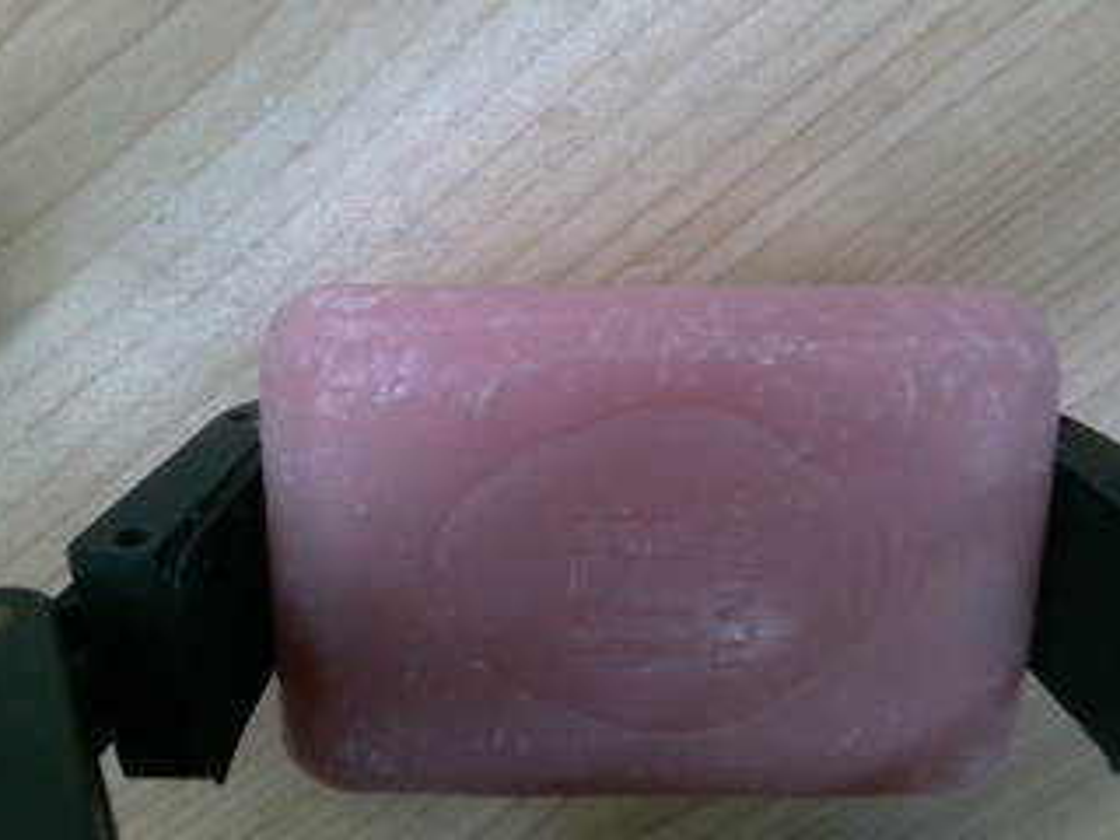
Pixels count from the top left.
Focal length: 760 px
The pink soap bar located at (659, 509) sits 6.3 cm from the camera.
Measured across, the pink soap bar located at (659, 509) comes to 4.6 cm.
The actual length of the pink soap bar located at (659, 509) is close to 6.9 cm.
